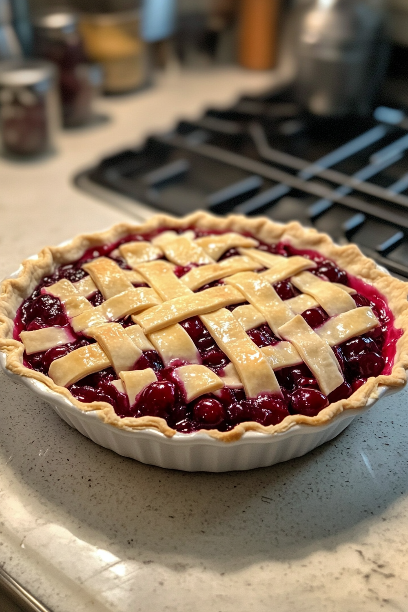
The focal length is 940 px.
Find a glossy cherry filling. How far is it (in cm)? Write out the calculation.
Pixel: (228, 398)
Edges: (14, 334), (393, 355)
Span in the image = √((393 - 14)² + (355 - 334)²) = 380 px
Real span ≈ 23.7 cm
Distance from the camera = focal length · real span / span in the image = 940 · 23.7 / 380 = 58.6 cm
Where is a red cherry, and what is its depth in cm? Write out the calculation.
Pixel: (308, 401)
Edges: (290, 402), (328, 401)
Span in the image = √((328 - 290)² + (402 - 401)²) = 38 px
Real span ≈ 2.2 cm
Distance from the camera = focal length · real span / span in the image = 940 · 2.2 / 38 = 54.4 cm
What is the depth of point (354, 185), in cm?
80.4
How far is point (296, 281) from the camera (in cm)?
64.8
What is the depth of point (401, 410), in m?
0.625
